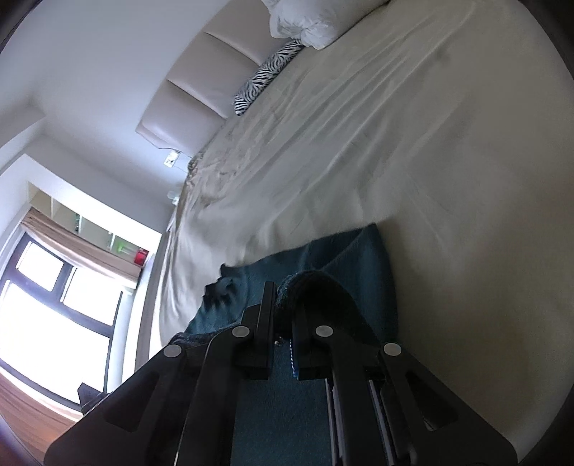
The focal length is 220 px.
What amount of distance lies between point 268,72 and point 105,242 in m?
2.481

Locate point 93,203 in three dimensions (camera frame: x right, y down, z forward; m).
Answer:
(-1.813, -0.258, 1.564)

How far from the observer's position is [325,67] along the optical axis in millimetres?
567

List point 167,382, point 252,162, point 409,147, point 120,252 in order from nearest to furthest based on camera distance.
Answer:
1. point 167,382
2. point 409,147
3. point 252,162
4. point 120,252

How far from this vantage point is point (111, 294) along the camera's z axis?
207.0 centimetres

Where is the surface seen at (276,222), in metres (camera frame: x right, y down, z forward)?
(-0.010, -0.014, 0.385)

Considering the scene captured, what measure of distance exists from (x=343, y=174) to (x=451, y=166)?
0.157m

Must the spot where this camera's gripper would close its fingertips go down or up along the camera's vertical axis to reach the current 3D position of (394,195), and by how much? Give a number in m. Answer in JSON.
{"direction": "up", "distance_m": 0.076}

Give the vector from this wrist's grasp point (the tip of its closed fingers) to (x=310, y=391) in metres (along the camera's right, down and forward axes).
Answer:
(0.028, 0.127, 0.053)

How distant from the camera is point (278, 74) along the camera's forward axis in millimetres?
1045

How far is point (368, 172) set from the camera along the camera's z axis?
0.270 m

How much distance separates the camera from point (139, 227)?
186.0 cm

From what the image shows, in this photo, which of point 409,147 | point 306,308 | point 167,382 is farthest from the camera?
point 409,147

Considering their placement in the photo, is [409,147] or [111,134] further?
[111,134]

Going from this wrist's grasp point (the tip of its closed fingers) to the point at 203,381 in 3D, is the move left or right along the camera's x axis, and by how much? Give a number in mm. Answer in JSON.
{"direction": "left", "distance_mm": 24}

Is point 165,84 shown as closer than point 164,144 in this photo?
Yes

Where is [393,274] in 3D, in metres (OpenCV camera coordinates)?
(0.106, 0.043, 0.191)

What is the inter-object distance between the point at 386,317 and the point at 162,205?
2408 mm

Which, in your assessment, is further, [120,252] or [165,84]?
[120,252]

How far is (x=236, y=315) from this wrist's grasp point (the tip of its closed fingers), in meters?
0.232

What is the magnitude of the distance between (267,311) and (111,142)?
7.886 feet

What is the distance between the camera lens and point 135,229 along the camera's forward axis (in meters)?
1.871

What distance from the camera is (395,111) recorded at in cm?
26.5

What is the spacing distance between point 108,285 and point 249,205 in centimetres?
272.7

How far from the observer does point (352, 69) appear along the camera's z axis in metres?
0.423

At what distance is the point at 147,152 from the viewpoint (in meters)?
1.748

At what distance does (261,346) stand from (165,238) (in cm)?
208.6
